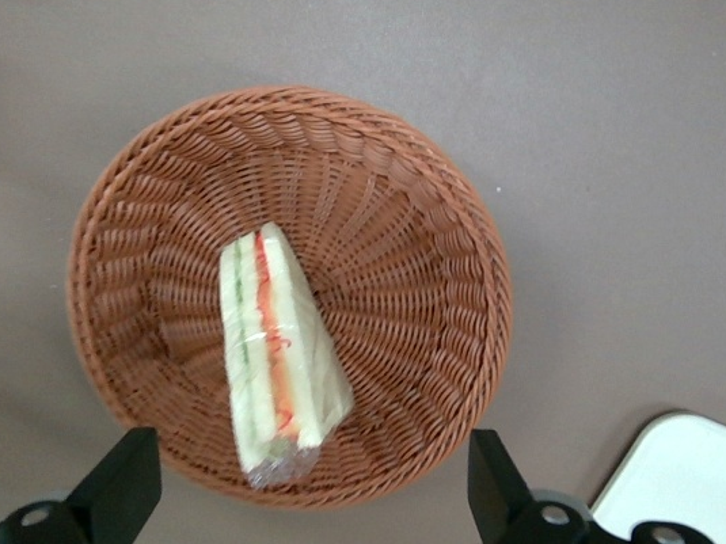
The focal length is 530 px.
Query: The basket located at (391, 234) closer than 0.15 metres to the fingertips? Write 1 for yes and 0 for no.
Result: 0
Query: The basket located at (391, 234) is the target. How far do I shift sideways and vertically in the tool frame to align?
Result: right: 0.037 metres and up: 0.042 metres
